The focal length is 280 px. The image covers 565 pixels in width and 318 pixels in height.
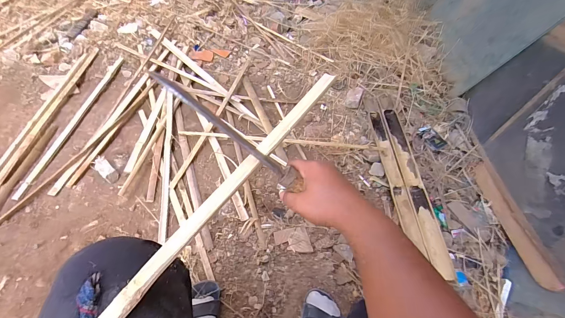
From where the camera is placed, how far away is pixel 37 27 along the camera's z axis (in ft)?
4.669

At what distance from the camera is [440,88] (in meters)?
1.290

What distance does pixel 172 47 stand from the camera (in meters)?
1.353

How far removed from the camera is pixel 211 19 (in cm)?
148.5

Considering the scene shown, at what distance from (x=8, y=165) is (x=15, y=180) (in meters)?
0.079

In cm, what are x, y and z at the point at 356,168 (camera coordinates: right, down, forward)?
(27.5, 3.7, 103.1)

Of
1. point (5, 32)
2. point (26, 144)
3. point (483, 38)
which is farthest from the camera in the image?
point (5, 32)

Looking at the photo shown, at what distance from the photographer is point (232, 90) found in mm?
1166

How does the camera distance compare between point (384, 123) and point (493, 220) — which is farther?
point (384, 123)

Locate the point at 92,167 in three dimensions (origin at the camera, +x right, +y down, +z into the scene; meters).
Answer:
(-0.636, 0.030, 0.930)

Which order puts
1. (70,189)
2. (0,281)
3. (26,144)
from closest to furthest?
(0,281), (70,189), (26,144)

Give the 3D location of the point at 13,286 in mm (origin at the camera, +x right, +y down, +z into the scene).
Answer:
(-691, 328, 713)

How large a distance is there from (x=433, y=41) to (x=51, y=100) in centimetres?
185.3

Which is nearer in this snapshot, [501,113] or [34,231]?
[34,231]

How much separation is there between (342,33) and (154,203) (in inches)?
46.27

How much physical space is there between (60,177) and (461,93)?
65.15 inches

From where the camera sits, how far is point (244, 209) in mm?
878

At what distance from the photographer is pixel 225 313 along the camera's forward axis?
0.707 metres

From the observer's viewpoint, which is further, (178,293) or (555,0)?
(555,0)

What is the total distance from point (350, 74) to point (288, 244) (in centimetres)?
90.2

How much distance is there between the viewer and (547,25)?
3.329 ft

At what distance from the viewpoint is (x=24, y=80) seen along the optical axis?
1216mm

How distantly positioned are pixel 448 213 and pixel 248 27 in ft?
4.233
